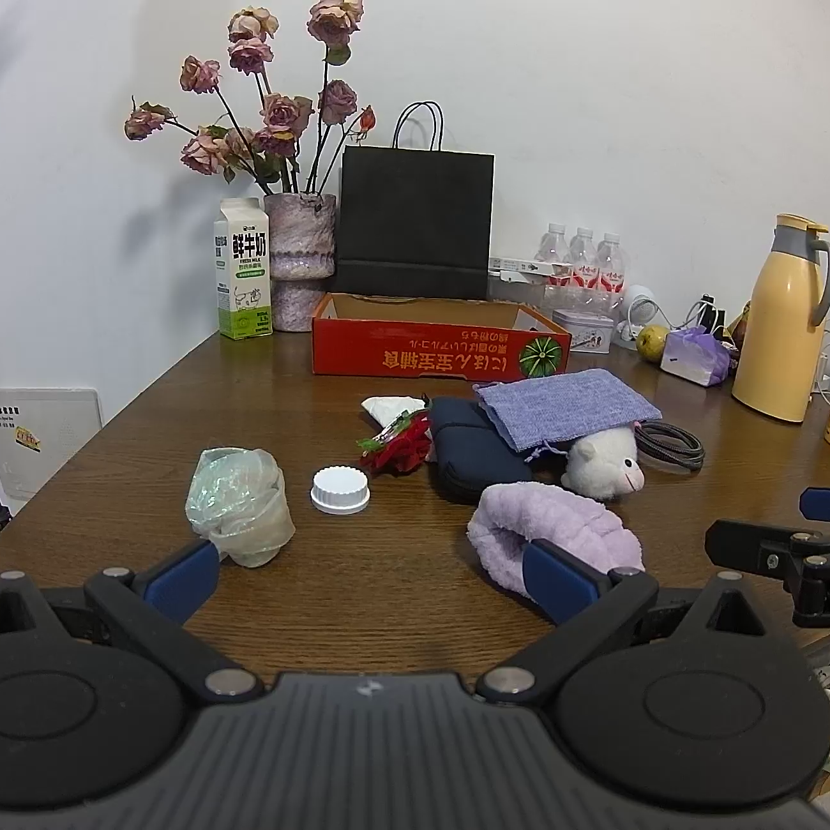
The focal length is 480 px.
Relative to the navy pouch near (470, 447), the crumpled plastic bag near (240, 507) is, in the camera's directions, 14.2 cm to the left, 2.7 cm down and 10.5 cm back.
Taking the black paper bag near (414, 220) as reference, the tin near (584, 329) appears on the right side in the photo.
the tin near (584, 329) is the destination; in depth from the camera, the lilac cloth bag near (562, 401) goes farther
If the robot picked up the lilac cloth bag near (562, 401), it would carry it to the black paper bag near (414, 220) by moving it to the left in the frame.
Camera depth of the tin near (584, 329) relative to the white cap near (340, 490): farther.
